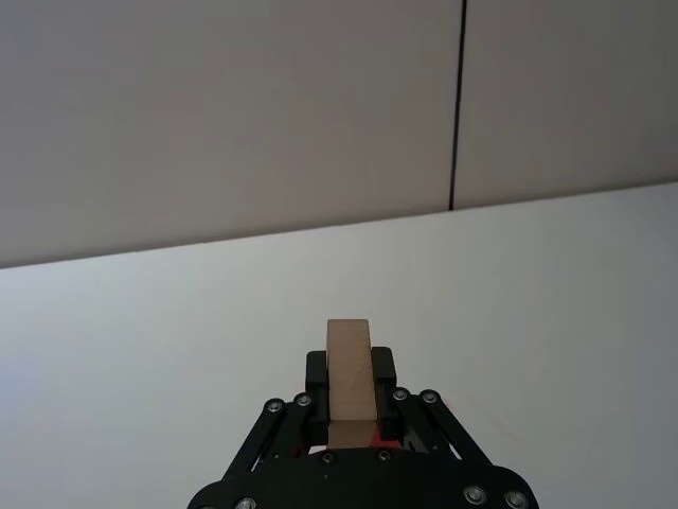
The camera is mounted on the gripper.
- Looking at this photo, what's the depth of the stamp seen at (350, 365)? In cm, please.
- ~15.9 centimeters.
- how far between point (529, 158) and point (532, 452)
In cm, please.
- ~27.9 centimeters.
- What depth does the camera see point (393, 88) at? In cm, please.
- ~34.8 centimeters.
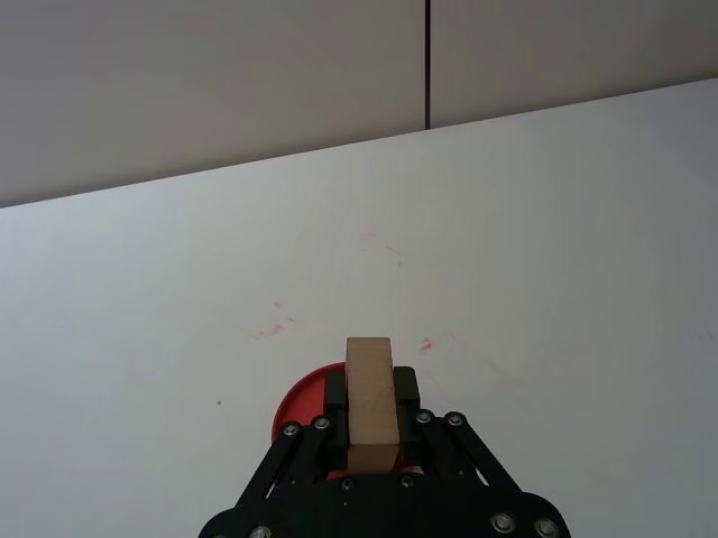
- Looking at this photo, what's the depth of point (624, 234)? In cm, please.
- ~27.2 centimeters.
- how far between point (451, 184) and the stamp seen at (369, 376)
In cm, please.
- ~20.8 centimeters.
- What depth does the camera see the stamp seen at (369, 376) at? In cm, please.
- ~16.2 centimeters.
